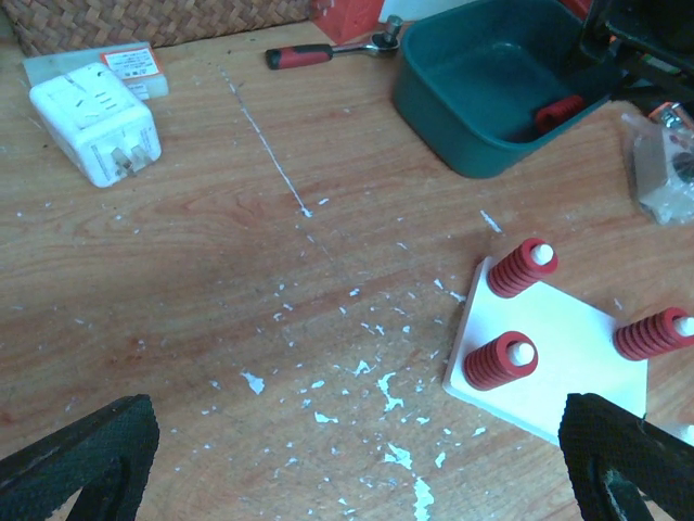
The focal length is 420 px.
Less than 40 millimeters between the lens and point (x=25, y=461)? True or false?
False.

How far does the camera sit from the worktop at (x=218, y=238) (mm)?
325 millimeters.

From the camera, how far is point (x=26, y=289) (mm)?
277 millimeters.

What depth does the camera see point (x=68, y=104) at (mm)?
278 millimeters.

